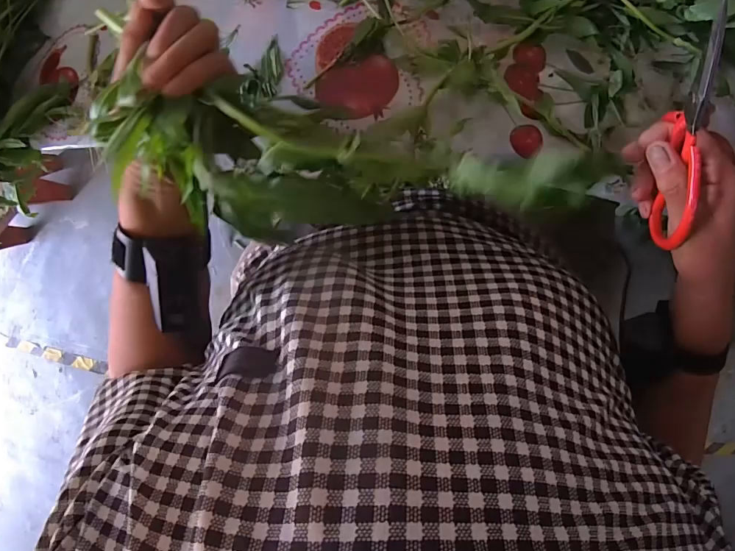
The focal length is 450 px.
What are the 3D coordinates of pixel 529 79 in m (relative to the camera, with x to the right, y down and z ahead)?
(0.122, -0.153, 0.308)

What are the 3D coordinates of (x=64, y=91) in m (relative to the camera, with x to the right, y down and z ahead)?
(-0.293, -0.188, 0.343)

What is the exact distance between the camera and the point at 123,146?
8.75 inches

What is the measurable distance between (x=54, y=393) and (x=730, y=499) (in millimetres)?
2918

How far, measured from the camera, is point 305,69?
1.058ft

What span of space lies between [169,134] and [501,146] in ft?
0.736

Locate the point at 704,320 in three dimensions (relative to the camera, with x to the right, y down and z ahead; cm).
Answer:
(24.1, 2.6, 25.7)

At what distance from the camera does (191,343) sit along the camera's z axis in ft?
1.044

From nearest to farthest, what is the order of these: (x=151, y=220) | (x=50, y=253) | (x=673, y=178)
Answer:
1. (x=673, y=178)
2. (x=151, y=220)
3. (x=50, y=253)

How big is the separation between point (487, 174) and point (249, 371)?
179mm

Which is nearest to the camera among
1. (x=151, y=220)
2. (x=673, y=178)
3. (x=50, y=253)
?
(x=673, y=178)

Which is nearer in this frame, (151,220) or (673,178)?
(673,178)

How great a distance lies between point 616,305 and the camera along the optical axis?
45.2 centimetres

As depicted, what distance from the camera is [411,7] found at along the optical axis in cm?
30.7

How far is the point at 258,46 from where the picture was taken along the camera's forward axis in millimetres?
325

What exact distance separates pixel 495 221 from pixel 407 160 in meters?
0.172

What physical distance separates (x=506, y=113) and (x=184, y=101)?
22.3cm

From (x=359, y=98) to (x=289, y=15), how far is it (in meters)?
0.097

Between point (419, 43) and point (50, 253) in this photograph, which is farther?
point (50, 253)

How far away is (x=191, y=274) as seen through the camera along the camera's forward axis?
292 millimetres

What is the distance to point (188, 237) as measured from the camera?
285 mm

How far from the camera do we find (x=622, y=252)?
52.5 cm
